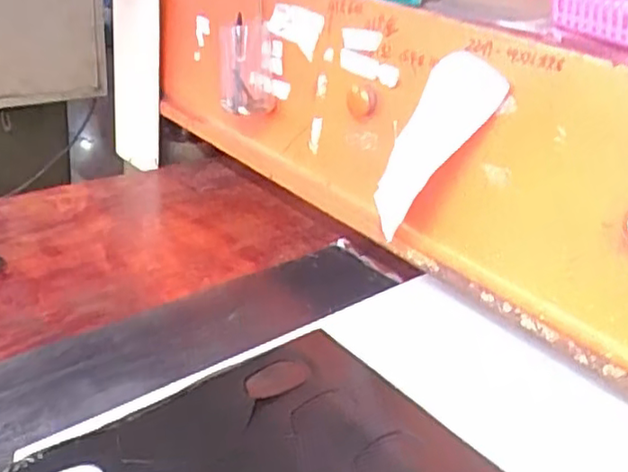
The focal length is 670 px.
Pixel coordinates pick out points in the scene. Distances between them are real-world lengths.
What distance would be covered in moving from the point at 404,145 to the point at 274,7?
0.931 ft

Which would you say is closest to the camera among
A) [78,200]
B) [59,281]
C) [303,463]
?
[303,463]

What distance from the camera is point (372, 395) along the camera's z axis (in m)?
0.630

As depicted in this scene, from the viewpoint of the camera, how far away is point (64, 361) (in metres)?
0.697

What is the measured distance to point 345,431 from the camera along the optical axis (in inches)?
22.86

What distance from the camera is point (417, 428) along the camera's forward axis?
0.600 meters

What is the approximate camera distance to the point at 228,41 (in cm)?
94.9

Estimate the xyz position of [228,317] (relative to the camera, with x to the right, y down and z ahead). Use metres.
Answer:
(-0.101, 0.096, 0.792)

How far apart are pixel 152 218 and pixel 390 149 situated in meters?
0.402

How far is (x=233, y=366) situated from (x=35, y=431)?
7.37 inches

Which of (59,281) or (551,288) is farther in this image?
(59,281)

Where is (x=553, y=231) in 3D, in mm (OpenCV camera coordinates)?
(234, -4, 656)

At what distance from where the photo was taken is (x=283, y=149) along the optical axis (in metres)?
0.946

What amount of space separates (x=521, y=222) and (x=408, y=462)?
0.889 ft

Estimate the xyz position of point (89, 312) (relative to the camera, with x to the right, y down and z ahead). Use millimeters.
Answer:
(-268, 91, 802)

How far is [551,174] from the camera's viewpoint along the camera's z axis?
0.639m

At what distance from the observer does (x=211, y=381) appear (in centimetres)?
62.8

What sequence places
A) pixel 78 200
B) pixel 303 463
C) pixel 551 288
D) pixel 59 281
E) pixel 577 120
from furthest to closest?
pixel 78 200 → pixel 59 281 → pixel 551 288 → pixel 577 120 → pixel 303 463

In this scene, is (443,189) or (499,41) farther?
(443,189)

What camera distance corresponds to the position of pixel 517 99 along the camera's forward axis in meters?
0.652

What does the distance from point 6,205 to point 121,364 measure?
0.474 metres

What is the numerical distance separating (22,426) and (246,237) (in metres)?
0.435

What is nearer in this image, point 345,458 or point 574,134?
point 345,458
